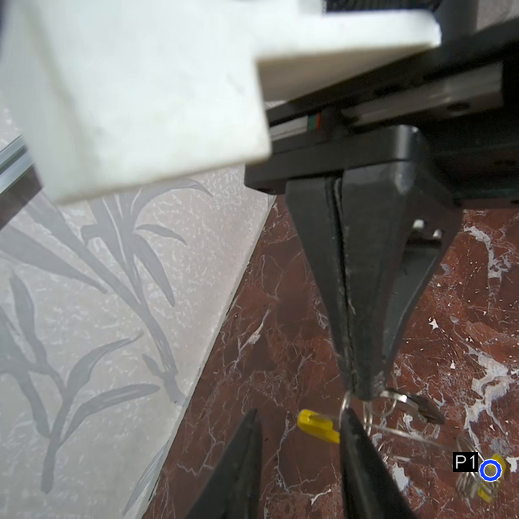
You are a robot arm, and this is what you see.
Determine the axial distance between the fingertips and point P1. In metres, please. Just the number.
0.083
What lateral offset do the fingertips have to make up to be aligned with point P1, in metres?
0.165 to the right
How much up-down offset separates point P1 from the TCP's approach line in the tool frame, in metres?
0.176 down
